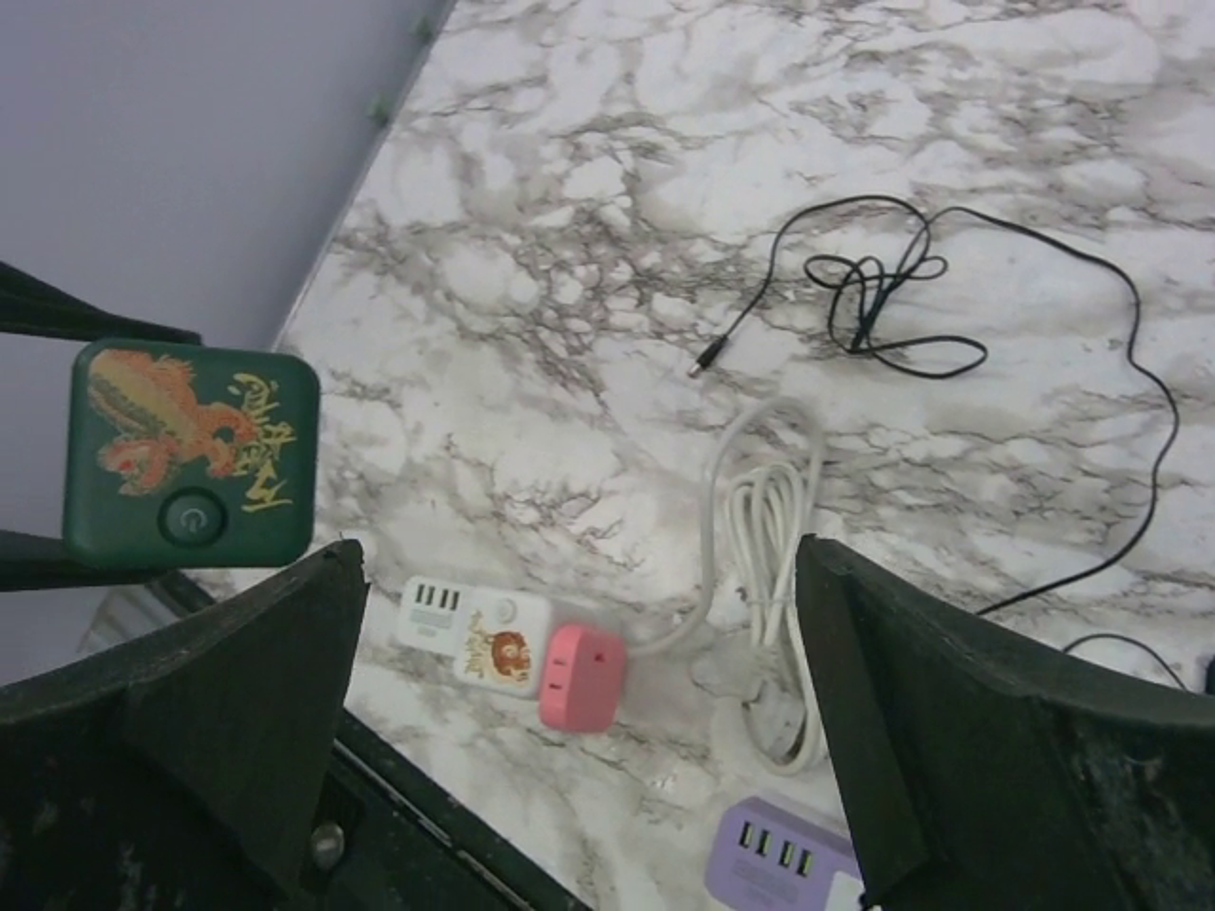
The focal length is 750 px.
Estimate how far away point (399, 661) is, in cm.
55.1
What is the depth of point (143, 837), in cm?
7.9
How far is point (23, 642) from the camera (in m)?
0.677
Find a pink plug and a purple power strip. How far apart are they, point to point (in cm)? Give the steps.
Pink plug: pixel (583, 663), depth: about 40.4 cm
Purple power strip: pixel (773, 862), depth: about 37.7 cm
Gap across the image: about 13.7 cm
Depth gap = 40.4 - 37.7 = 2.7 cm
Total distance = sqrt(gap across the image^2 + depth gap^2) = sqrt(13.7^2 + 2.7^2) = 14.0 cm
